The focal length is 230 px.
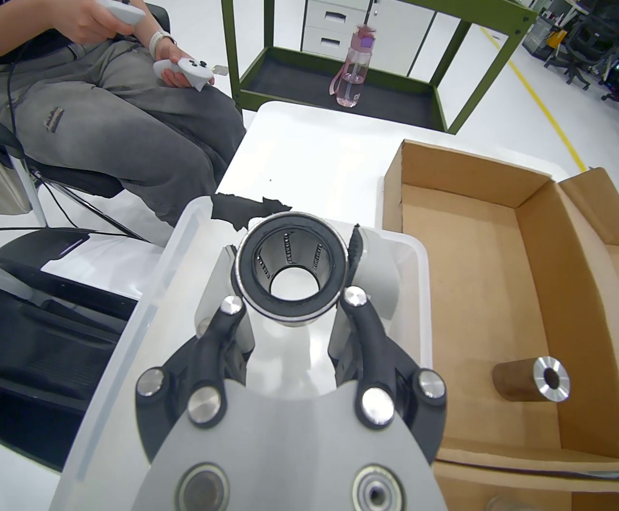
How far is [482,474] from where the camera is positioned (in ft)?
0.443

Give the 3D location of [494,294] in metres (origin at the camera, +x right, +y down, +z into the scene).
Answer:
(0.233, 0.060, 0.268)

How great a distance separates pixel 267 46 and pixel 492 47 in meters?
3.197

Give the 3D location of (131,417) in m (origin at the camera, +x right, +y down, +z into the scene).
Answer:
(-0.153, 0.154, 0.193)

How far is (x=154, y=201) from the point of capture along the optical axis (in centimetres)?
50.2

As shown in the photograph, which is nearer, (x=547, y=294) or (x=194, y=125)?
(x=547, y=294)

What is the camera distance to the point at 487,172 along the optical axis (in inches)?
11.77

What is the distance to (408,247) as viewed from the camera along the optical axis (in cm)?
18.6

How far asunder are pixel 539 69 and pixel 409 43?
8.002 feet

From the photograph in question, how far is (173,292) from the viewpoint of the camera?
249 millimetres

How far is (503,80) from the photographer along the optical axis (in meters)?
1.993

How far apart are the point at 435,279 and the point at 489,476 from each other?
0.184 m

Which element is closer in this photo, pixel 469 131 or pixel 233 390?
pixel 233 390

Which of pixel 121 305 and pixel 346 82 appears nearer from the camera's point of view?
pixel 121 305

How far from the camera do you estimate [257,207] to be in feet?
0.623

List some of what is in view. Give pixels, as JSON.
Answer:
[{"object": "black end ring", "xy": [292, 226]}]

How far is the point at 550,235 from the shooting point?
270 mm

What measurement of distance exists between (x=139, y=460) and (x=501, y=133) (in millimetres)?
2244
